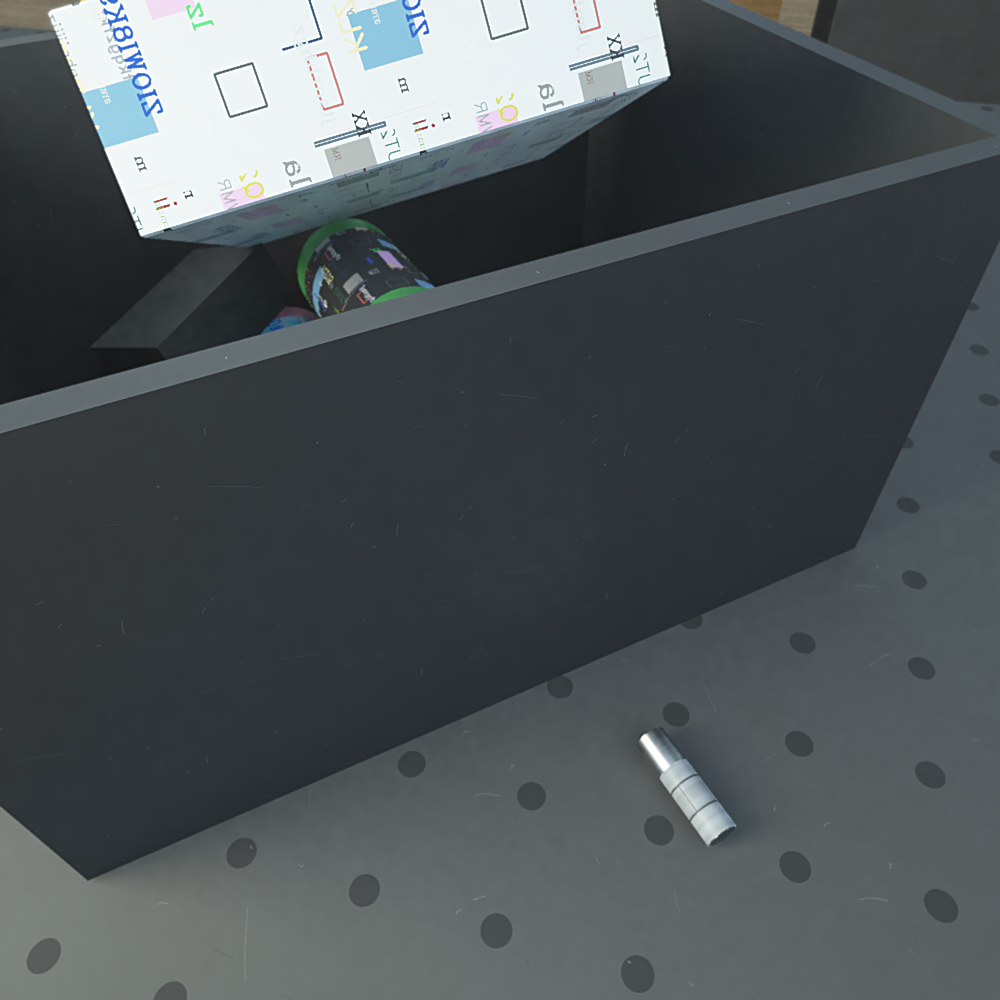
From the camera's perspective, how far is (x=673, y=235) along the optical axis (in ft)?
0.786

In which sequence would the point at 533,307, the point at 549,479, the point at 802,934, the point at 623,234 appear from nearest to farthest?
1. the point at 533,307
2. the point at 549,479
3. the point at 802,934
4. the point at 623,234

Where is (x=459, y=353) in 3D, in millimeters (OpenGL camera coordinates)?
(-12, 42, -228)

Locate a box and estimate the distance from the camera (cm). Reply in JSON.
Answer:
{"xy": [339, 99], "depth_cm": 23.9}

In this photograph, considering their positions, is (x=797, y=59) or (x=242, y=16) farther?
(x=797, y=59)

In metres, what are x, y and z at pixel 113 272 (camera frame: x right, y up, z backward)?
(-0.220, 0.129, -0.457)

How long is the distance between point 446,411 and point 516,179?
342 mm

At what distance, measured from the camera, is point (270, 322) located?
43.3cm

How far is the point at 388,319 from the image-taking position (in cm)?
21.3

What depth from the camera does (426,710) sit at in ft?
1.164

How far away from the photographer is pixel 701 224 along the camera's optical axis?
0.244m

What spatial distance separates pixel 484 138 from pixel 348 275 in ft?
0.476

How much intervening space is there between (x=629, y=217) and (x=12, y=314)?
0.370 m

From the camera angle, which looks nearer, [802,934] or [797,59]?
[802,934]

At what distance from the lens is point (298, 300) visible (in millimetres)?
518

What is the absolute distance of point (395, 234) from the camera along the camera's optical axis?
0.517 m

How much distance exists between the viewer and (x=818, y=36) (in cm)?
309.4

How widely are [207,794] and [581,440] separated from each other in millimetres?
207
